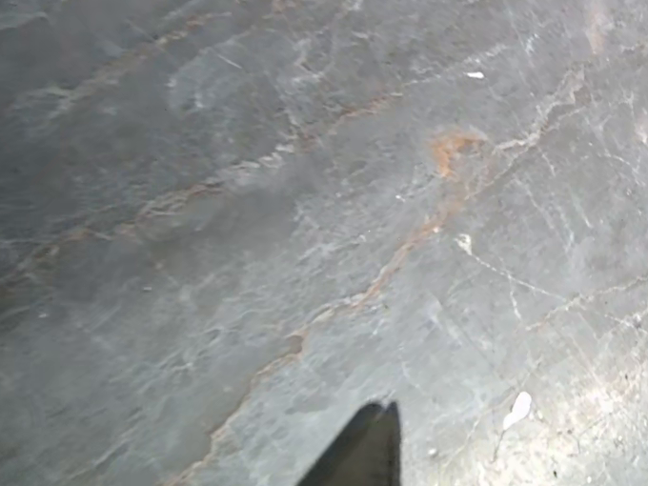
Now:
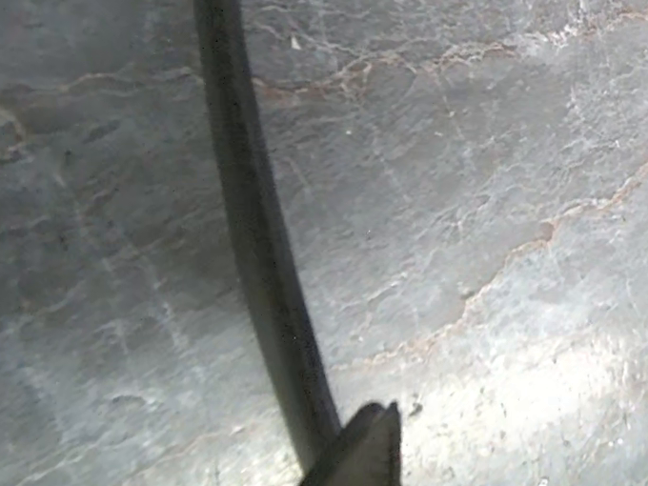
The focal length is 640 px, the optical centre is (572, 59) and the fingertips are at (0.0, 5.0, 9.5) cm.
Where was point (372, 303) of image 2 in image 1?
[101, 466]
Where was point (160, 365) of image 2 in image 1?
out of view
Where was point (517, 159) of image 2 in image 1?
[246, 286]
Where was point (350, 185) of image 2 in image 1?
[54, 364]
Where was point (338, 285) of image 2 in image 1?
[59, 460]
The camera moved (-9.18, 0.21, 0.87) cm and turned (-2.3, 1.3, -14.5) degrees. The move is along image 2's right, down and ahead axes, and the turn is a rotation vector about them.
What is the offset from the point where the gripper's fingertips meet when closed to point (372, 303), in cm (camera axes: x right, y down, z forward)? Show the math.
Same point in image 1: (101, 466)
Lens distortion: small
Corrected for the turn = (101, 466) rotated by (2.3, -1.3, 14.5) degrees = (4, 307)
Disparity in x = 4 − 372 = -368 px
Pixels from centre = 4 − 572 = -568 px
Depth = (focal length × move right − pixels from centre × move ahead) / disparity = (640 × (-9.18) − (-568) × 0.87) / (-368) = (-5875.2 − (-494.16)) / (-368) = -5381.04 / (-368) = 14.6 cm
Right of the camera ≈ -4.6 cm
Down from the camera ≈ 5.2 cm
From the fingertips = (right, down, depth) − fingertips = (-4.6, 5.2, 14.6) − (0.0, 5.0, 9.5) = (-4.6, 0.2, 5.1) cm
Would the fingertips close on that exact spot? no
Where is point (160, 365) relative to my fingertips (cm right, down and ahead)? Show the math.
Same point in image 1: out of view, so can't triangulate
Depth ≈ 12.5 cm
Right of the camera ≈ -8.1 cm
Down from the camera ≈ 5.6 cm
From the fingertips = (right, down, depth) − fingertips = (-8.1, 5.6, 12.5) − (0.0, 5.0, 9.5) = (-8.1, 0.6, 3.0) cm
Would the fingertips close on that exact spot? no
